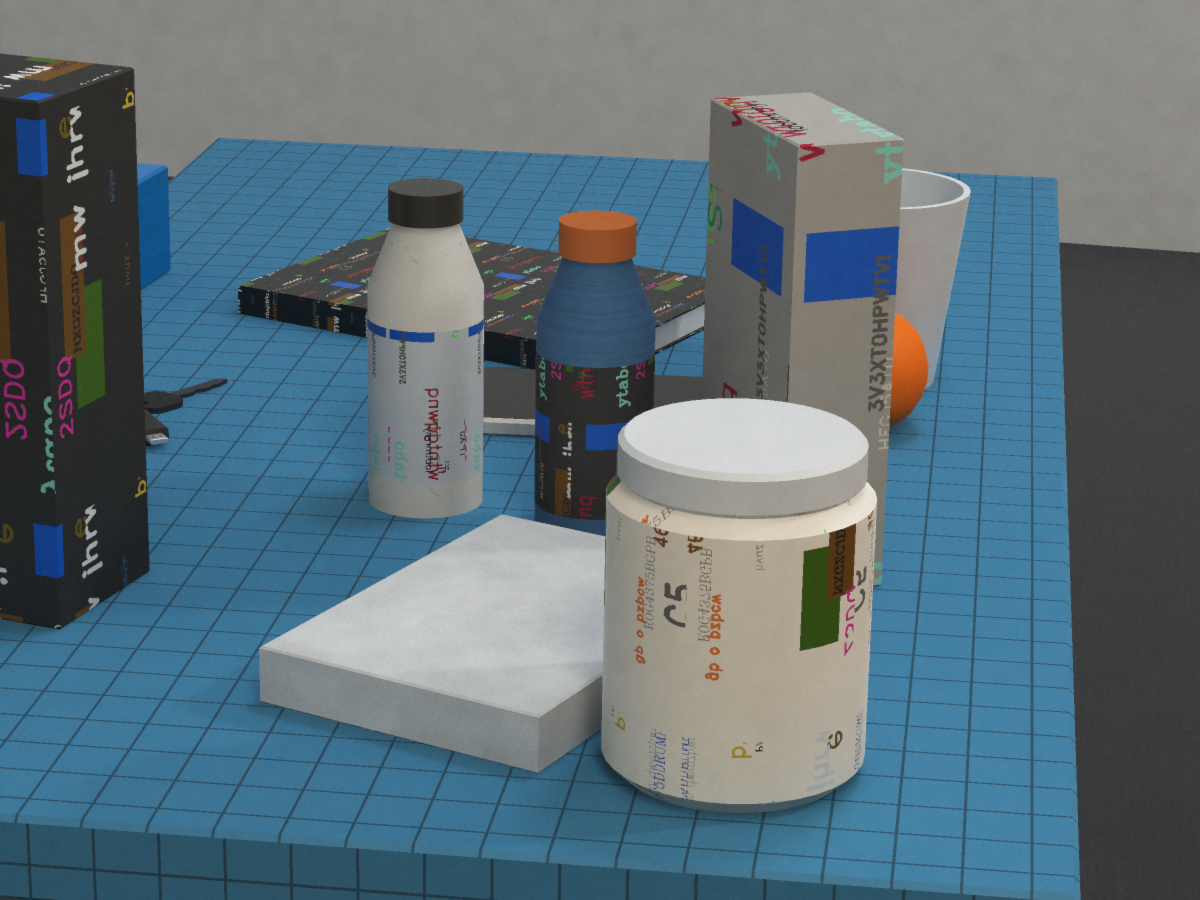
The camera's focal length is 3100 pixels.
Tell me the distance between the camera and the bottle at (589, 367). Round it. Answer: 1.19 metres
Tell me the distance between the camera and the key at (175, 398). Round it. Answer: 1.38 metres
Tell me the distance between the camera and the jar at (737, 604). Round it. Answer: 0.96 metres
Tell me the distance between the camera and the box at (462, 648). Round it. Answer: 1.06 metres
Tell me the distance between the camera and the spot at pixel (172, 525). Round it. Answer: 1.23 metres
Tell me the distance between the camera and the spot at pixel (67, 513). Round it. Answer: 1.12 metres
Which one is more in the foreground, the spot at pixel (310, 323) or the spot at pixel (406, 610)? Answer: the spot at pixel (406, 610)
